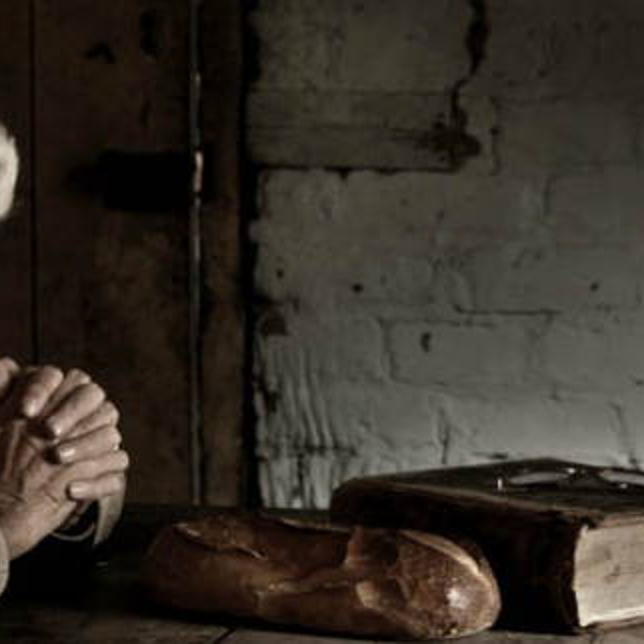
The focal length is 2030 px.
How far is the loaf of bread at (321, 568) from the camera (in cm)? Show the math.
Endpoints: (143, 556), (501, 597)
True span ≈ 30.3 cm
Span in the image = √((501 - 143)² + (597 - 556)²) = 360 px
Distance = focal length × true span / span in the image = 2030 × 30.3 / 360 = 170.9 cm
